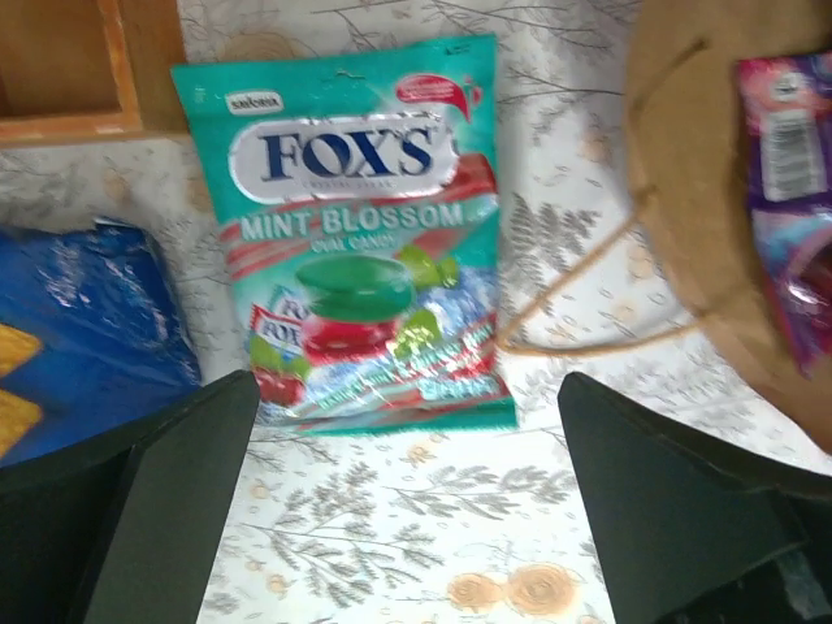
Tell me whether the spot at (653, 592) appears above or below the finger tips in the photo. Below.
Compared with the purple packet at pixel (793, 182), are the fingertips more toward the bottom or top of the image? Bottom.
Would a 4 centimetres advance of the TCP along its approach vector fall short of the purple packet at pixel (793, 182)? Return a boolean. True
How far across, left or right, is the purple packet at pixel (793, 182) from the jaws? 6 inches to the right.
